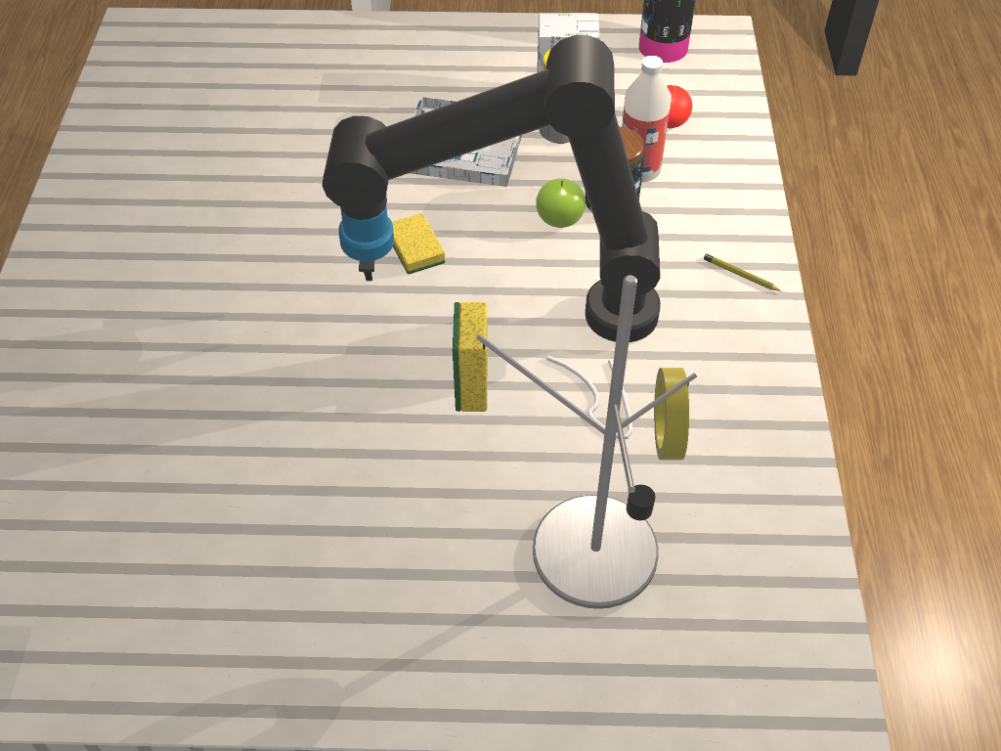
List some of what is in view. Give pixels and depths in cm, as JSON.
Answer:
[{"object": "sponge", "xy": [416, 243], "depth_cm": 169.5}]

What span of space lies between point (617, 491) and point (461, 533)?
20.7 centimetres

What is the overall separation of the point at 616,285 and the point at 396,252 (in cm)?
37.1

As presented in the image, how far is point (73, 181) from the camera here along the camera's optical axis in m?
1.82

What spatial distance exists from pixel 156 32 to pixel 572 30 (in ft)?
2.57

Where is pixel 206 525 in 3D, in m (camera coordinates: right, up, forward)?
(-0.368, -0.188, 1.424)

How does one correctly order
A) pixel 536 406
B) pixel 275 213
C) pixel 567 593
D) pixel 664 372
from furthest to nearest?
pixel 275 213
pixel 536 406
pixel 567 593
pixel 664 372

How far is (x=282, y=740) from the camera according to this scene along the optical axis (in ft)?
4.12

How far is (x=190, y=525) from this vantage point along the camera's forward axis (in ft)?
4.67

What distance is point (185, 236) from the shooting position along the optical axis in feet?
5.71

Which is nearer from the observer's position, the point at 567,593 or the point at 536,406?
the point at 567,593

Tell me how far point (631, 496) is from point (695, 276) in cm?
73.2

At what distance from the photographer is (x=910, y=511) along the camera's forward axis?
7.254ft

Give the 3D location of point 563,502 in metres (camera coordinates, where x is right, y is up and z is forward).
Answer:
(0.079, -0.159, 1.430)

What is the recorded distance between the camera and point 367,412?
1.53m

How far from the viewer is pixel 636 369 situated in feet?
5.18

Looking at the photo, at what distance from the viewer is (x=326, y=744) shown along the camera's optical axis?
1.25 m

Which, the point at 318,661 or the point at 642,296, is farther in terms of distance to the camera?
the point at 642,296
